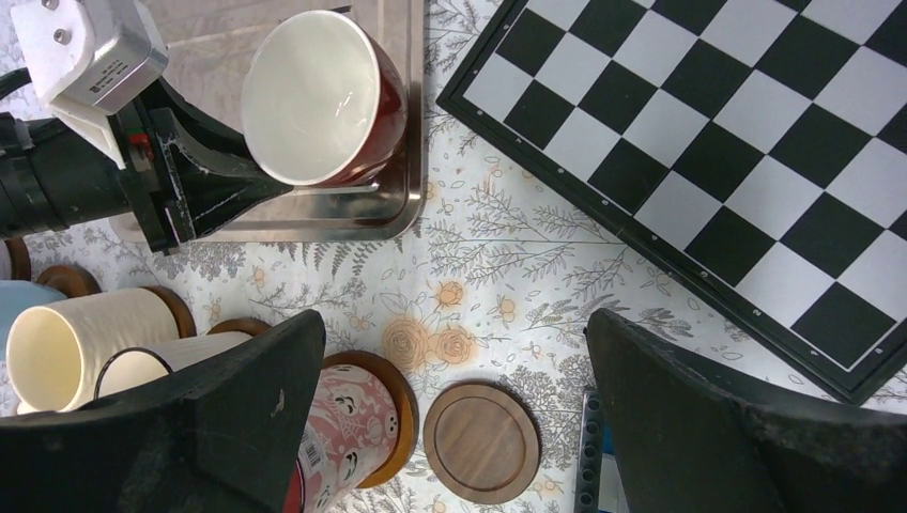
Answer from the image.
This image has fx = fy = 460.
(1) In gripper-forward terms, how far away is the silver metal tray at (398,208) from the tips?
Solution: 18.1 centimeters
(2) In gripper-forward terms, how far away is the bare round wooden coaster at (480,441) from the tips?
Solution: 3.4 centimeters
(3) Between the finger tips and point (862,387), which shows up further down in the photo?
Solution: Point (862,387)
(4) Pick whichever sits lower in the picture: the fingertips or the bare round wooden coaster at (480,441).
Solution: The bare round wooden coaster at (480,441)
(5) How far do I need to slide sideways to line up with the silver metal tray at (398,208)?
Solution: 4.6 centimeters left
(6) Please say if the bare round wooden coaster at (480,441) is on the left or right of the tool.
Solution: Right
